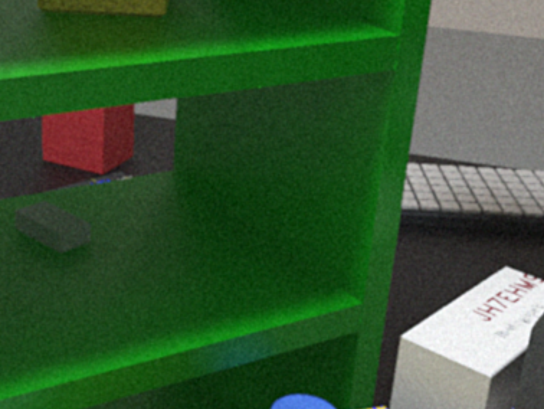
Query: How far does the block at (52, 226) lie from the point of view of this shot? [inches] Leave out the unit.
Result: 19.7
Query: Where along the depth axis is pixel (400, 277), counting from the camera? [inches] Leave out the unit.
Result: 32.6
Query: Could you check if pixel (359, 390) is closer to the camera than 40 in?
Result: Yes.
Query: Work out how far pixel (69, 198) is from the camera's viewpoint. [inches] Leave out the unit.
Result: 22.1
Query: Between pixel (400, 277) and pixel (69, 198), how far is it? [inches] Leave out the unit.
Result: 13.9
